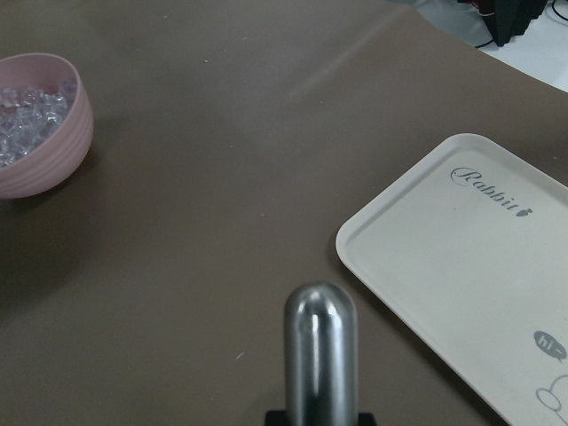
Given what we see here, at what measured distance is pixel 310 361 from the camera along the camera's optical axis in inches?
4.24

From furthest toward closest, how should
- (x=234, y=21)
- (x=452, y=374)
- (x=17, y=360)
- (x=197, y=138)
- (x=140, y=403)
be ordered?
(x=234, y=21) > (x=197, y=138) > (x=17, y=360) > (x=140, y=403) > (x=452, y=374)

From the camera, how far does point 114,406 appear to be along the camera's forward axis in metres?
0.377

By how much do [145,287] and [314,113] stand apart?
0.969ft

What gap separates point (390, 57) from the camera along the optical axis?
567 mm

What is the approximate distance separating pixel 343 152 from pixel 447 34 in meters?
0.252

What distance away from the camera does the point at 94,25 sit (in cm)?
71.3

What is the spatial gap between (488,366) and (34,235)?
19.96 inches

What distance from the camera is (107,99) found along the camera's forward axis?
1.979ft

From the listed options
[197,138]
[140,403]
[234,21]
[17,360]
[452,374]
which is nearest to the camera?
[452,374]

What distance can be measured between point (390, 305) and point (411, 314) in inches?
0.88

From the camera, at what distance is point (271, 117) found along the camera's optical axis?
21.24 inches

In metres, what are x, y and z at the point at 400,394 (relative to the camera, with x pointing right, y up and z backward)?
(0.099, -0.156, -0.350)

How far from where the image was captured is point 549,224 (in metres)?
0.409

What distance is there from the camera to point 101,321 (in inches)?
16.64

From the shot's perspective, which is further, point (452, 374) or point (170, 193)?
point (170, 193)

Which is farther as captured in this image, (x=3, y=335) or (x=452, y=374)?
(x=3, y=335)

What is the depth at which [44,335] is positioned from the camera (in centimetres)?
42.3

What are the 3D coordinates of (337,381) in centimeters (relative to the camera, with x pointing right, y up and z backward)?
(1.4, -4.4, -10.7)

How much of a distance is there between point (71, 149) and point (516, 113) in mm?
523

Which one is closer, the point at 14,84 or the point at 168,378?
the point at 168,378

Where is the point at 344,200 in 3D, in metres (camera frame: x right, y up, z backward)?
(0.067, 0.013, -0.458)

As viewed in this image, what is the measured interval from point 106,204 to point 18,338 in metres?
0.171
